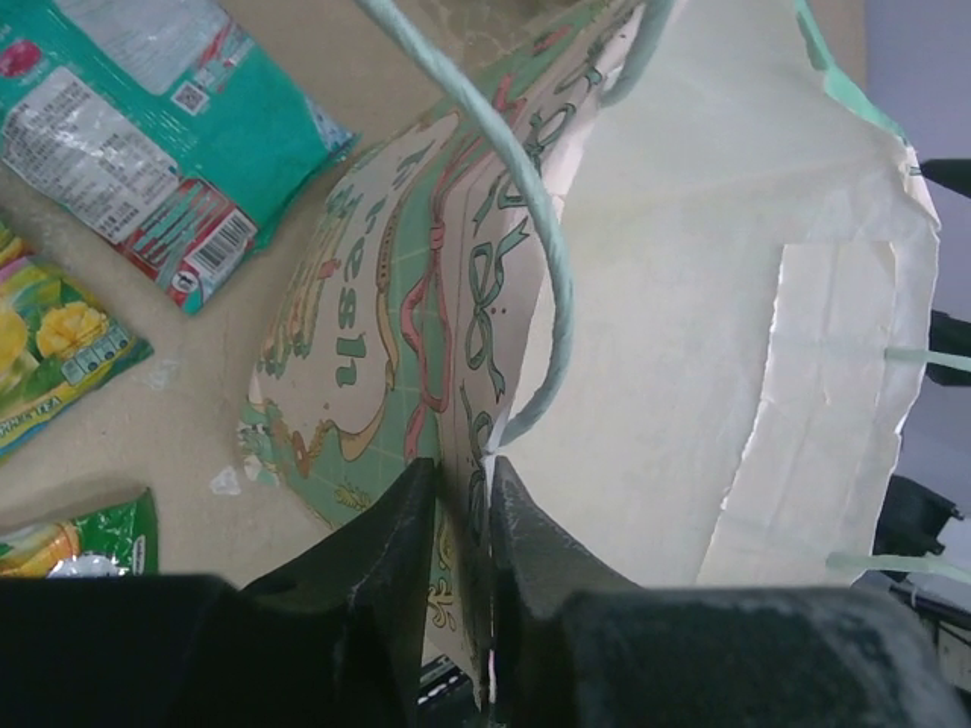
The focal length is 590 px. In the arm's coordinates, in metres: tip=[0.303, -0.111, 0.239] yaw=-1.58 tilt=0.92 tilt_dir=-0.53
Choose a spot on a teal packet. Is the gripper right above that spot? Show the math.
Teal packet: pixel (149, 117)
Where the gripper would land: (257, 388)
Error right in the picture: about -0.053 m
Error up in the picture: about 0.128 m
Picture right, in the arm's axes = (cos(yaw), sin(yaw)) = (cos(-1.58), sin(-1.58)) = (-0.009, -1.000)
Picture up, in the arm's axes = (-sin(yaw), cos(yaw)) = (1.000, -0.009)
Move = error right * picture right + error up * picture up = -0.053 * (-0.009, -1.000) + 0.128 * (1.000, -0.009) = (0.128, 0.052) m
Target = tip + move = (0.303, -0.111) + (0.128, 0.052) = (0.431, -0.059) m
Length of the move = sqrt(0.128^2 + 0.052^2) = 0.138 m
Lined up (within 0.02 m)? 0.138 >= 0.02, so no
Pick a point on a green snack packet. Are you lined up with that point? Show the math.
Green snack packet: pixel (109, 542)
Where the gripper would land: (257, 388)
Error right in the picture: about -0.074 m
Error up in the picture: about -0.068 m
Picture right, in the arm's axes = (cos(yaw), sin(yaw)) = (cos(-1.58), sin(-1.58)) = (-0.009, -1.000)
Picture up, in the arm's axes = (-sin(yaw), cos(yaw)) = (1.000, -0.009)
Move = error right * picture right + error up * picture up = -0.074 * (-0.009, -1.000) + (-0.068) * (1.000, -0.009) = (-0.067, 0.075) m
Target = tip + move = (0.303, -0.111) + (-0.067, 0.075) = (0.236, -0.036) m
Length of the move = sqrt((-0.067)^2 + 0.075^2) = 0.101 m
Lined up (within 0.02 m)? 0.101 >= 0.02, so no
